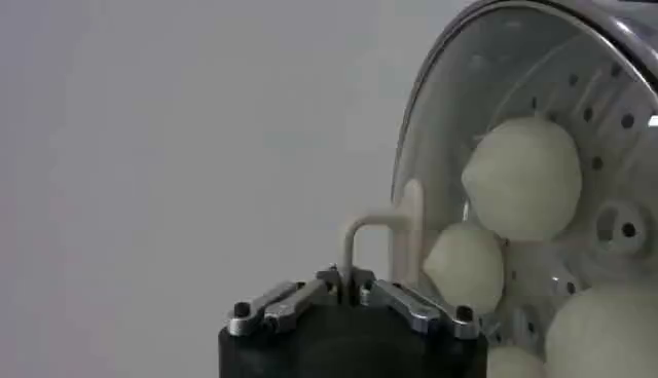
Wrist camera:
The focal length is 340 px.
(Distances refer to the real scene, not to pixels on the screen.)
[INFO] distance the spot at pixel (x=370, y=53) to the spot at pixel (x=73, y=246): 51 cm
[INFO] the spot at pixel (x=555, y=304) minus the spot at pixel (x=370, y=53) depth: -25 cm
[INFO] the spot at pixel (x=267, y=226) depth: 51 cm
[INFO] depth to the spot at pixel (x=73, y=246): 49 cm
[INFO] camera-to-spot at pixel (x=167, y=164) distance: 48 cm
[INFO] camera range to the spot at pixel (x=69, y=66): 45 cm
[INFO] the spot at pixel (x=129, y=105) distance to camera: 46 cm
